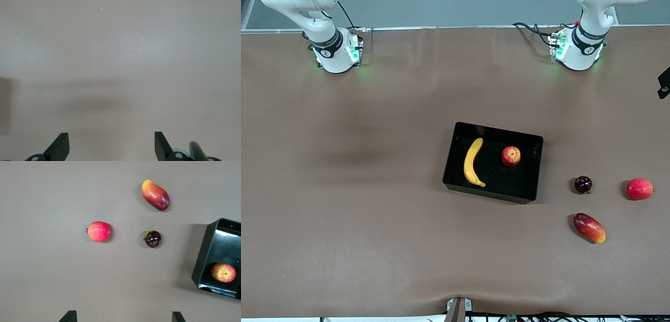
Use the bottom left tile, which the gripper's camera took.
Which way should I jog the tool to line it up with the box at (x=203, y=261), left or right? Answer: Right.
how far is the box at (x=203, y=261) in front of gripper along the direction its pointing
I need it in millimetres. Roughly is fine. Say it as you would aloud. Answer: Three hundred seventy-six millimetres.
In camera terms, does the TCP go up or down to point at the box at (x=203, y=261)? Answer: Up.
